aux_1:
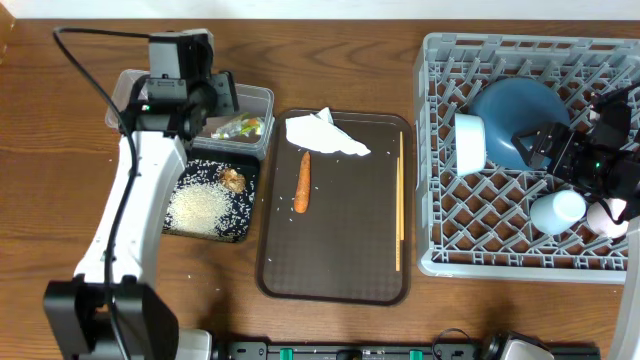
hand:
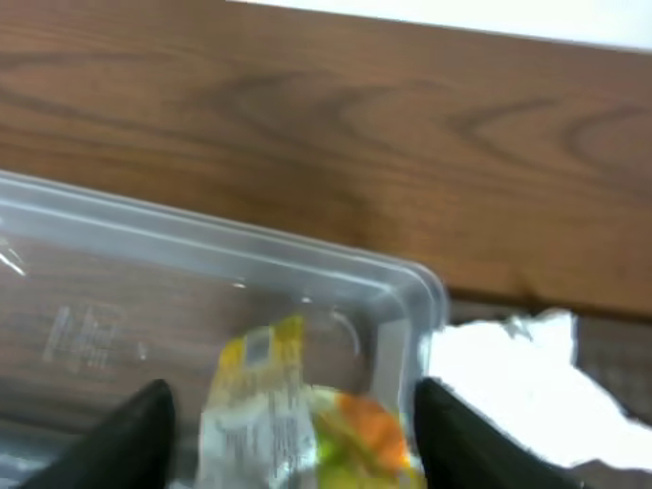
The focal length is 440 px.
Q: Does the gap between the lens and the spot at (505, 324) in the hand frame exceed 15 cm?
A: Yes.
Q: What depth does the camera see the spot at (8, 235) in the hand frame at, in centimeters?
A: 28.3 cm.
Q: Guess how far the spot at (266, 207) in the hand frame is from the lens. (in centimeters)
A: 32.5 cm.
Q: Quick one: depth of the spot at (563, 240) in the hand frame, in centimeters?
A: 36.1 cm.
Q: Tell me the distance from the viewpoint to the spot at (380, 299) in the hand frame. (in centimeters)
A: 26.8 cm.
